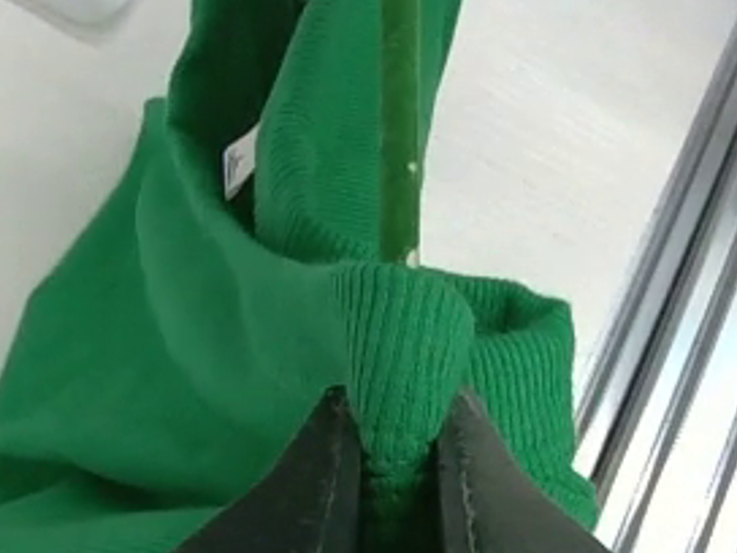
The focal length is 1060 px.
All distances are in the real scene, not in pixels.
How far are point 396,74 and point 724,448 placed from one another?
14.53 inches

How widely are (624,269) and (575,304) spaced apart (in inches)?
1.20

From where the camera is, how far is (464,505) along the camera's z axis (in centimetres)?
9.9

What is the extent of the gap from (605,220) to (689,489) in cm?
12.4

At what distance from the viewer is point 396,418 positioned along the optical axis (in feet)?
0.40

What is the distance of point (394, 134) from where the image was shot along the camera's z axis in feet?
0.45

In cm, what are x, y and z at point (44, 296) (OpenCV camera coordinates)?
(-10.9, 0.7, 36.1)

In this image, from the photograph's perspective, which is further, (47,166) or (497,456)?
(47,166)

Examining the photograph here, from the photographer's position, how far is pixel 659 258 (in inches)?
18.94

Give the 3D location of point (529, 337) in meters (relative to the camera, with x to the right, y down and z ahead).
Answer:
(0.024, 0.009, 0.158)

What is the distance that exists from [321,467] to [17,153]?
361mm

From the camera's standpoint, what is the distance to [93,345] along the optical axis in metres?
0.35

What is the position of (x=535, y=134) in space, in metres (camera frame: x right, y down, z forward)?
(0.077, -0.065, 0.487)

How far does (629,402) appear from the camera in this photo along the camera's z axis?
0.46 meters

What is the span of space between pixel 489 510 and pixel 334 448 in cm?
2.5

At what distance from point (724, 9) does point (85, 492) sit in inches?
15.54

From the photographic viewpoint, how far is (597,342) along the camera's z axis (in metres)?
0.46

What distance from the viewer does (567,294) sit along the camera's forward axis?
0.46 m

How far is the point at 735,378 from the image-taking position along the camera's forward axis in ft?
1.53
